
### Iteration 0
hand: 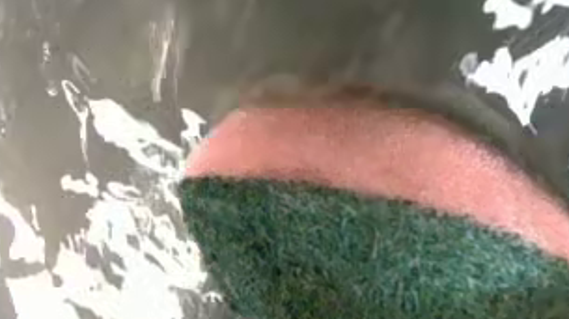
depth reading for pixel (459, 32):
8 cm
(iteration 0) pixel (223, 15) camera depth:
8 cm
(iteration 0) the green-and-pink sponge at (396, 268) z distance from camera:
7 cm

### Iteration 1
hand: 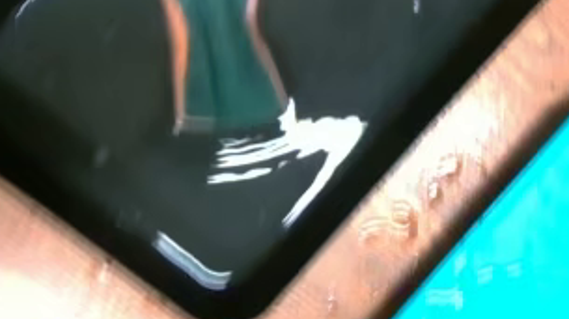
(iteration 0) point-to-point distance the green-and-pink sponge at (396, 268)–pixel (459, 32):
3 cm
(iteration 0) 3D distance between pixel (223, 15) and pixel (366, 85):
2 cm
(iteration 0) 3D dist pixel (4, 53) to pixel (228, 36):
3 cm
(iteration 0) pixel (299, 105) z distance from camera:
8 cm
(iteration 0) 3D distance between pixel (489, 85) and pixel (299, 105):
3 cm
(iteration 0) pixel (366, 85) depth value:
8 cm
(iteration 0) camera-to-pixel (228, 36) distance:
8 cm
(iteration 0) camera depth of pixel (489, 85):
8 cm
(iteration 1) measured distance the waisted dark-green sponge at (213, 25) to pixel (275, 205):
10 cm
